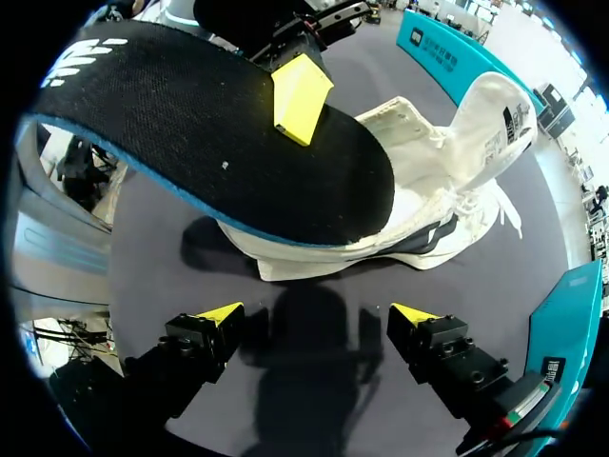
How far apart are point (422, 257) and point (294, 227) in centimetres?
14.5

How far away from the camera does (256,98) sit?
6.1cm

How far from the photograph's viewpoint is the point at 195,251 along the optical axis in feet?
0.601

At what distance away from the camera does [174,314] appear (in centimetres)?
16.3

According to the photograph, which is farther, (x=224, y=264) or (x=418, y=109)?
(x=418, y=109)

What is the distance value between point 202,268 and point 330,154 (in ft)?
0.565

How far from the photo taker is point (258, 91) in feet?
0.204

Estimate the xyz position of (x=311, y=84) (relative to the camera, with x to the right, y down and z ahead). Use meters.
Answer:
(-0.003, -0.067, 0.071)

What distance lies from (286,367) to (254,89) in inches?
8.09

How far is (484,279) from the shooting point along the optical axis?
0.182 m

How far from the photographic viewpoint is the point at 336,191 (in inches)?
3.14

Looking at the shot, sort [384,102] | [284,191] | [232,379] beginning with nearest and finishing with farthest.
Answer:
[284,191] < [232,379] < [384,102]

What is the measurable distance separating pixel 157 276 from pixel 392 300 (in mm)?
257

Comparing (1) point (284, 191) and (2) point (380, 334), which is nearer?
(1) point (284, 191)

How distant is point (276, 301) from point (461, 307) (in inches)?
7.98

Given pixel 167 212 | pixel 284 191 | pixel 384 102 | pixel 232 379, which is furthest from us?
pixel 384 102

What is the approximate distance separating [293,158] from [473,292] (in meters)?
0.242

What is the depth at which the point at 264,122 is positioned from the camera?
2.48 inches

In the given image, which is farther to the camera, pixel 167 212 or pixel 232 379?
pixel 167 212

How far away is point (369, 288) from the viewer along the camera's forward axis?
0.179m

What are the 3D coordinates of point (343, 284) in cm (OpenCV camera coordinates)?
(2.4, 4.6, 18.0)

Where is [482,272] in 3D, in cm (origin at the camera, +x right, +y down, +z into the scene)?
(20.7, 4.8, 18.4)

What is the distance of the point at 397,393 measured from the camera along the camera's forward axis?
0.147m
